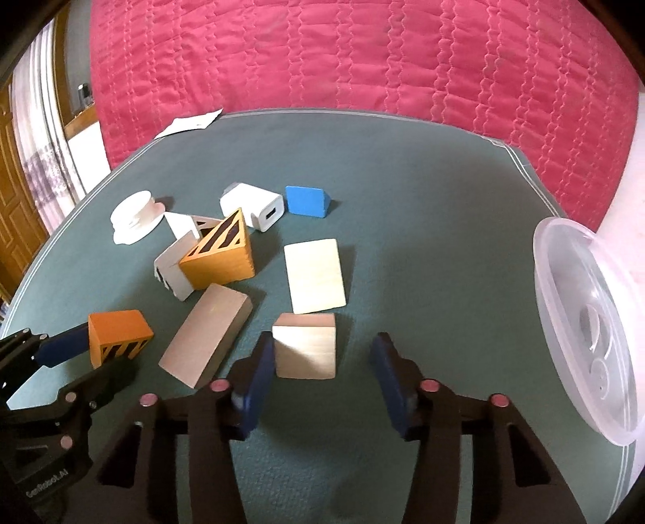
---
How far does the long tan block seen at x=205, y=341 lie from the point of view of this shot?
around 11.4cm

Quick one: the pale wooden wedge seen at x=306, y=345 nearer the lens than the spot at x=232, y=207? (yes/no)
yes

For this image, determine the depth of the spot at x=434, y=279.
around 15.5cm

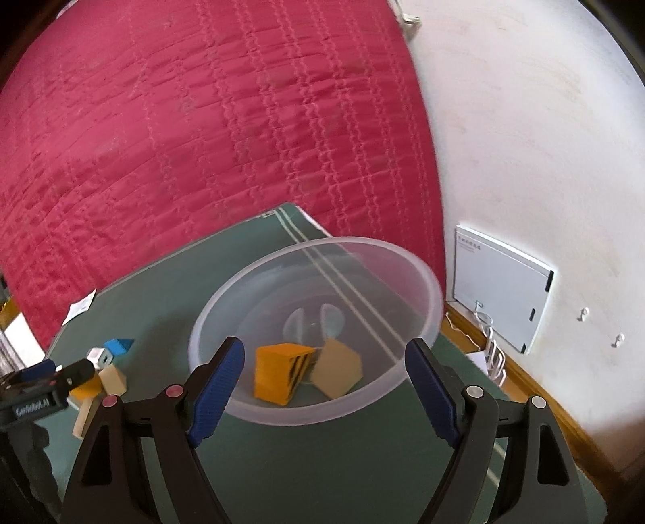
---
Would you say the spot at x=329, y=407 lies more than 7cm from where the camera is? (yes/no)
yes

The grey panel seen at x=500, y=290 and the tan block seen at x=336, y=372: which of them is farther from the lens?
the grey panel

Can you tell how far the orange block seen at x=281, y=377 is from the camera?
around 16.5cm

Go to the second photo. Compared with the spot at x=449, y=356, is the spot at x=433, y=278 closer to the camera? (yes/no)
no

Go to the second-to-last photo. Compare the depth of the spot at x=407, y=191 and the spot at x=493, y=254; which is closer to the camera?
the spot at x=493, y=254

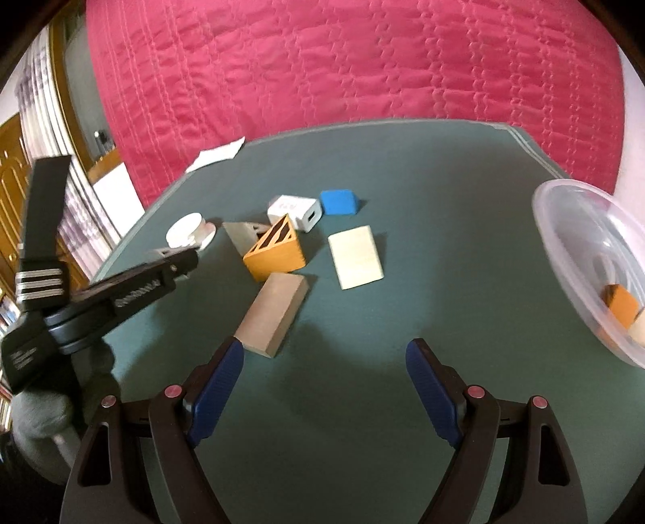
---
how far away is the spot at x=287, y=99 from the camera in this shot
around 46.8cm

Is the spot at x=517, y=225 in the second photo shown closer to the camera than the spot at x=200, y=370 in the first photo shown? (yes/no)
no

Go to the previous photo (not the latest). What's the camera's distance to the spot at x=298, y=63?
around 47.2cm

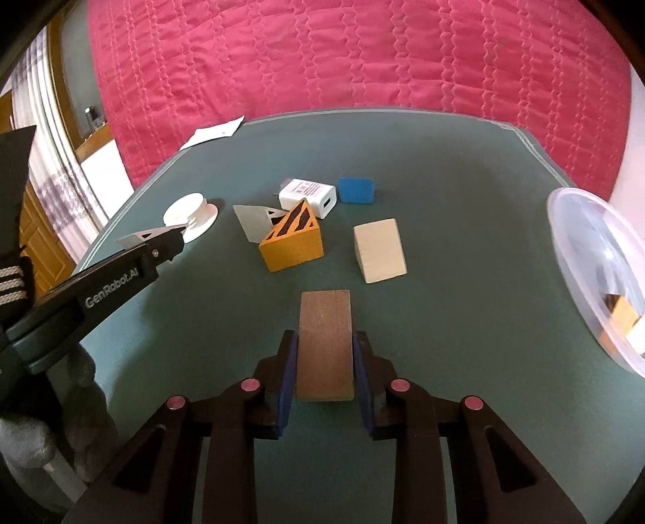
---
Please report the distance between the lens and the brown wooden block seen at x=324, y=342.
around 11.4cm

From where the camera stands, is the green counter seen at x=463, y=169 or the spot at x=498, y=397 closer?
the spot at x=498, y=397

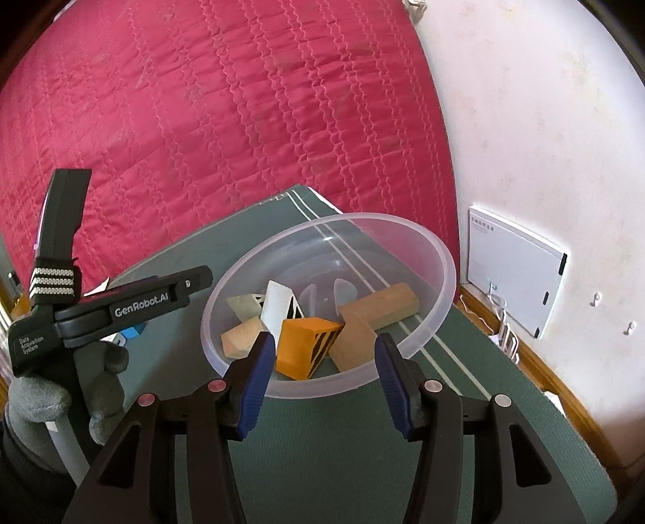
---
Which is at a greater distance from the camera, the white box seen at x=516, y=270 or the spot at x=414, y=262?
the white box seen at x=516, y=270

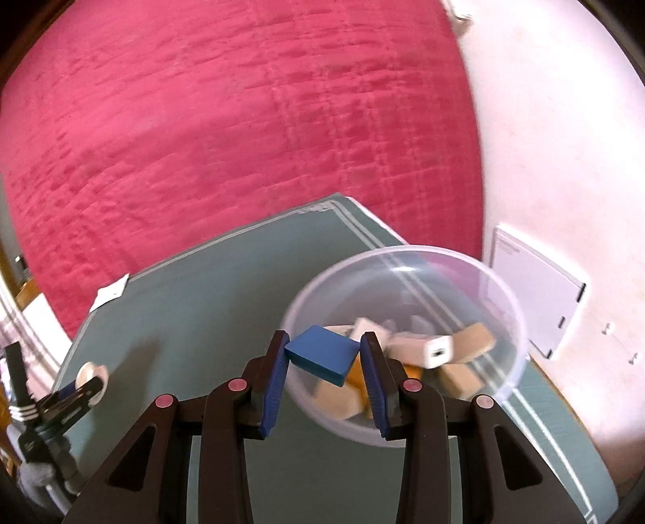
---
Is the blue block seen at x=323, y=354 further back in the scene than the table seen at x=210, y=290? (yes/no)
no

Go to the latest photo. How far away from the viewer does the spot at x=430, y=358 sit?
around 16.1cm

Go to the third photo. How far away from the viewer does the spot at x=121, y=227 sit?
around 149.8cm

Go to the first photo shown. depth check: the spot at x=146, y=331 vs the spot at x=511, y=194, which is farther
the spot at x=511, y=194

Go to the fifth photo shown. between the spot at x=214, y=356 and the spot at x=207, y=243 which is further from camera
the spot at x=207, y=243

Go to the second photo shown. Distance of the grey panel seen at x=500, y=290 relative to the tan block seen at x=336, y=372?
around 75.0cm

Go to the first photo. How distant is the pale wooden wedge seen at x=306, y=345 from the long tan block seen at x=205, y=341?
around 5.2cm

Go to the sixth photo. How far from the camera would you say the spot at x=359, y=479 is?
around 13.0cm

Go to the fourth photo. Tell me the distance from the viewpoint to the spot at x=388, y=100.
around 42.8cm

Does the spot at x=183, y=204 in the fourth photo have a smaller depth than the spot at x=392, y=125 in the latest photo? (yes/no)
yes

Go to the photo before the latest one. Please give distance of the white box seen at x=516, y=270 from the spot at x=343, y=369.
around 74.2cm

